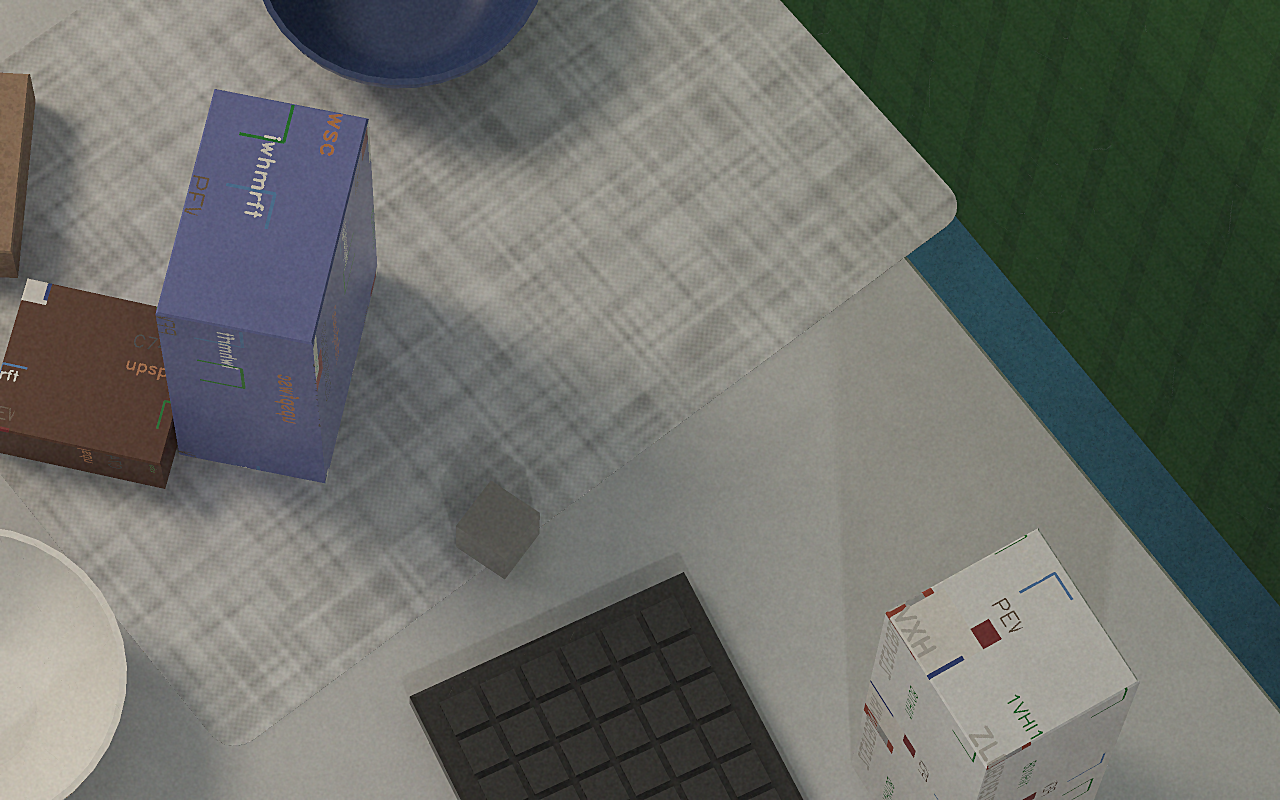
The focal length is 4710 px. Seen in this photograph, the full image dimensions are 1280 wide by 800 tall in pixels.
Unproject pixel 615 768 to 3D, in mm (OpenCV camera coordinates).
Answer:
(-10, 155, 1984)

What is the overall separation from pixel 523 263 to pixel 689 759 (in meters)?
0.246

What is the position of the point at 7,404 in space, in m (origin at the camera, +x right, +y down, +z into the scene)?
(-0.272, 0.002, 2.022)

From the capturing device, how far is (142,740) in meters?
1.998

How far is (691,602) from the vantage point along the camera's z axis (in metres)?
2.013

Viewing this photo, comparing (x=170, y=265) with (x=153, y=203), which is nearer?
(x=170, y=265)

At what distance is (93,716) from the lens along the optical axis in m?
1.980

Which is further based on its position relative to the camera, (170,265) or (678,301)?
(678,301)

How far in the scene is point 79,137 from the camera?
210.3cm

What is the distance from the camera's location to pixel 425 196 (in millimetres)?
2096

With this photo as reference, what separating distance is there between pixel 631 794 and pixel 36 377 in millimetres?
314

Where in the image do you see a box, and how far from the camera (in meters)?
[994,687], 1.812 meters

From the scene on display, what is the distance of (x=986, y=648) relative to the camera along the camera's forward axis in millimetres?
1817

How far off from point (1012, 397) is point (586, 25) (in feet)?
0.853

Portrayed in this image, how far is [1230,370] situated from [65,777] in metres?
0.944

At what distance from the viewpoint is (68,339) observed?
2.034 m

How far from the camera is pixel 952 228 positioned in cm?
293.5
